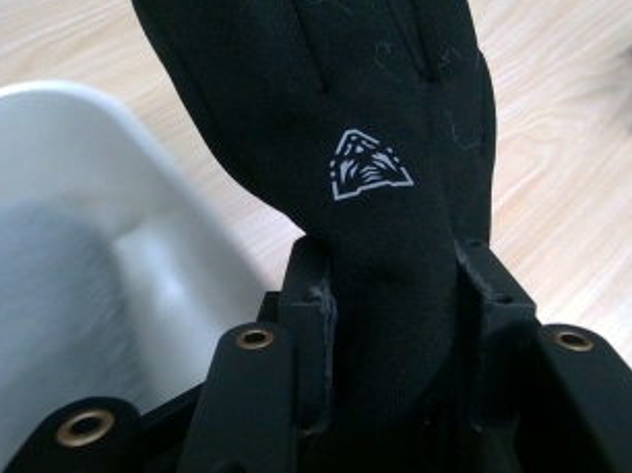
Set the gripper width for the white logo: how wide is it, in mm? Just the number. Answer: 14
Depth check: which is nearer the camera, the grey cloth or the fabric? Answer: fabric
How far into the scene is the white logo, counting from the camera, in mm? Just the number. Answer: 88
